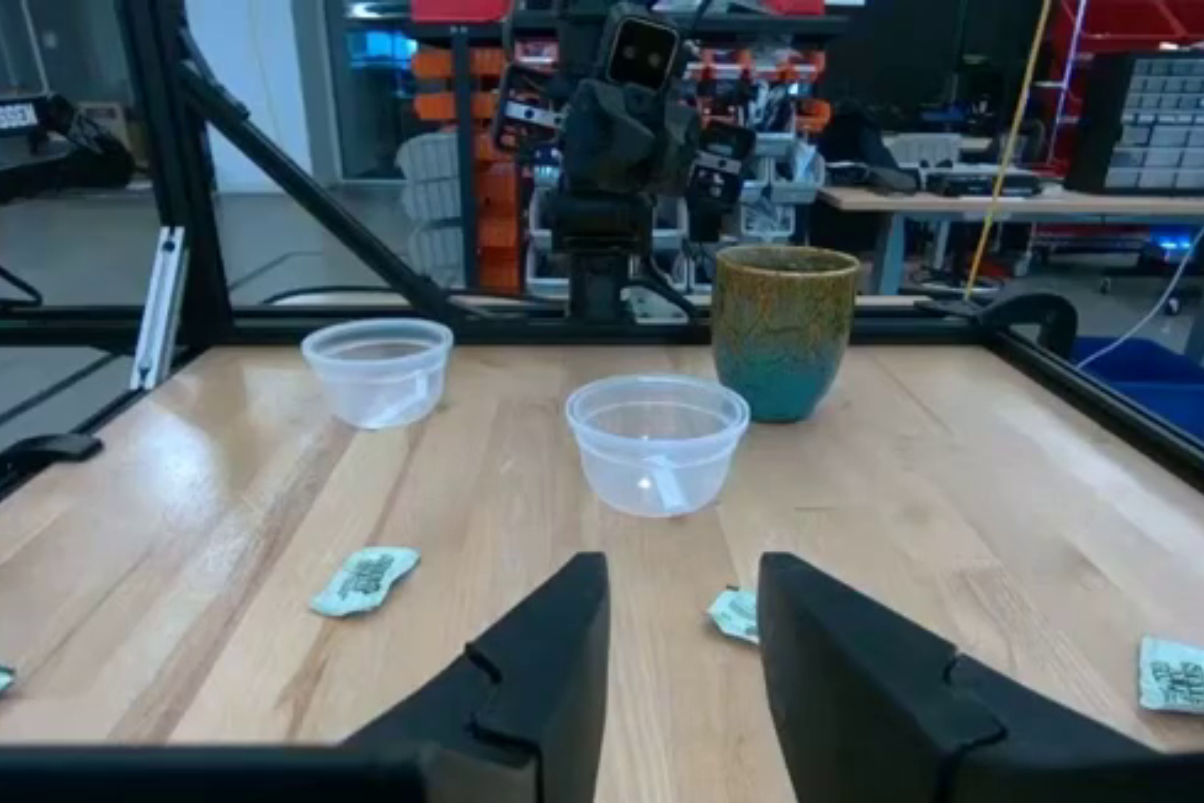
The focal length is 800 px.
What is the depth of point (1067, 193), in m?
2.312
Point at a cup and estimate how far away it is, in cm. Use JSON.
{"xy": [781, 284], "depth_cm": 51.1}
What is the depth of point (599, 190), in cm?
68.0
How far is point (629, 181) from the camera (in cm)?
53.6
